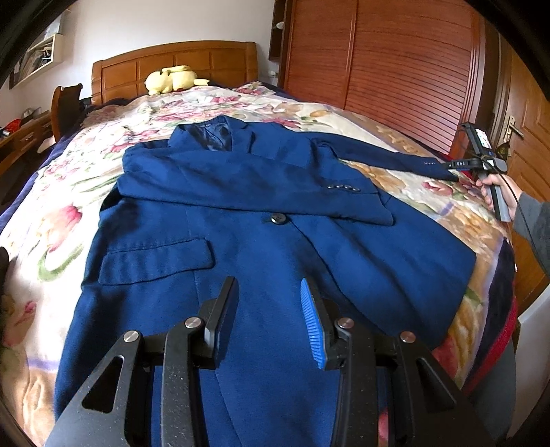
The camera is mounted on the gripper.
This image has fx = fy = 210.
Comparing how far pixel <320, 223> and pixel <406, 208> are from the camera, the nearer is pixel <320, 223>.
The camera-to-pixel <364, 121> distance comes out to 0.637 m.
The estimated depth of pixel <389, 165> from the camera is 0.446 m.
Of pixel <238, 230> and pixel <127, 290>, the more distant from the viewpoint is pixel <238, 230>.
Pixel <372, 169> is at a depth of 0.434 m.
